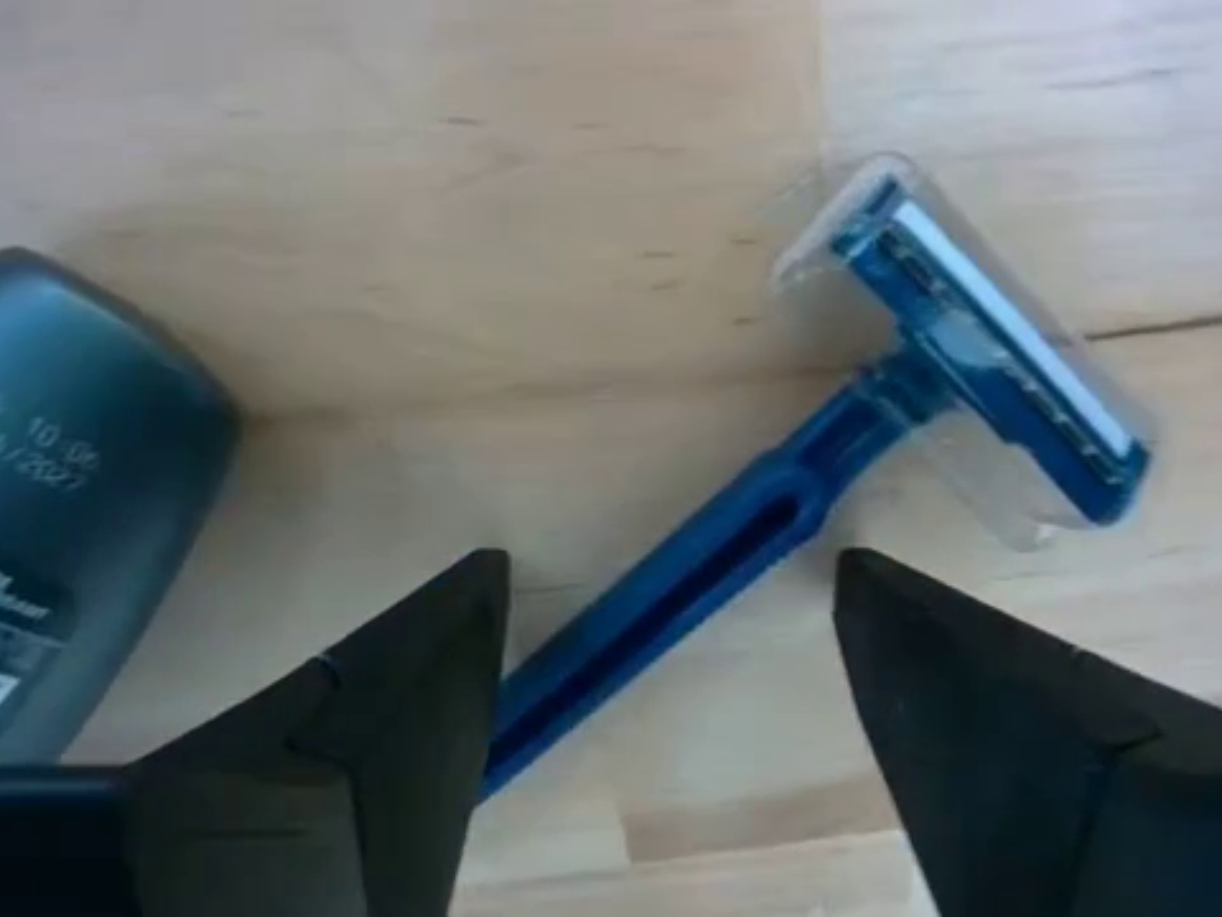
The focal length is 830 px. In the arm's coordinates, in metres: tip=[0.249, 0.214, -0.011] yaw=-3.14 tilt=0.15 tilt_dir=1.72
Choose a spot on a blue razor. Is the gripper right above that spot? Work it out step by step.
Blue razor: at (981, 360)
Going straight down, the gripper lands at: (689, 599)
Gap right in the image ≈ 0.030 m
Gap up in the image ≈ 0.035 m
Image right, in the arm's axes = (cos(yaw), sin(yaw)) = (cos(-3.14), sin(-3.14)) = (-1.000, -0.002)
Image up, in the arm's axes = (-sin(yaw), cos(yaw)) = (0.002, -1.000)
Move = gap right · image right + gap up · image up = 0.030 · (-1.000, -0.002) + 0.035 · (0.002, -1.000) = (-0.030, -0.035) m
Target = tip + move = (0.249, 0.214) + (-0.030, -0.035) = (0.219, 0.179) m
Distance to move = √((-0.030)² + (-0.035)²) = 0.046 m
Lined up (within 0.02 m)? 0.046 ≥ 0.02, so no
